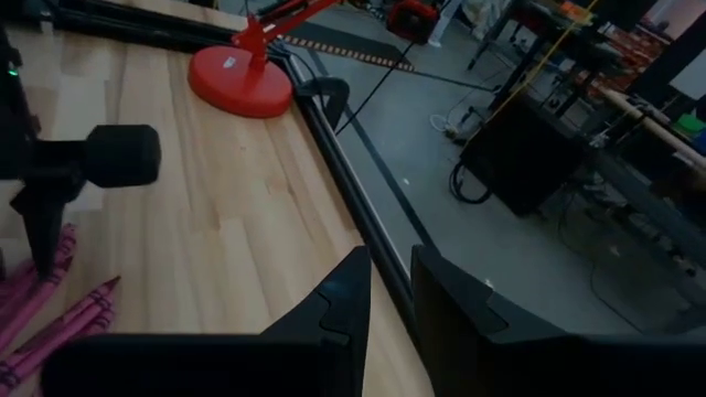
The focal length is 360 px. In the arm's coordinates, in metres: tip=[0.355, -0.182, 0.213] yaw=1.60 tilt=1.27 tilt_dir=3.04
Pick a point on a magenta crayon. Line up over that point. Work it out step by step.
Magenta crayon: pixel (20, 364)
Where the gripper would land: below the image
Error right in the image: about -0.144 m
Error up in the image: about 0.030 m
Image right, in the arm's axes = (cos(yaw), sin(yaw)) = (cos(1.60), sin(1.60)) = (-0.029, 1.000)
Image up, in the arm's axes = (-sin(yaw), cos(yaw)) = (-1.000, -0.029)
Move = error right * image right + error up * image up = -0.144 * (-0.029, 1.000) + 0.030 * (-1.000, -0.029) = (-0.026, -0.145) m
Target = tip + move = (0.355, -0.182) + (-0.026, -0.145) = (0.329, -0.327) m
Length of the move = sqrt((-0.026)^2 + (-0.145)^2) = 0.147 m
Lined up before the move (within 0.02 m)? 0.147 >= 0.02, so no
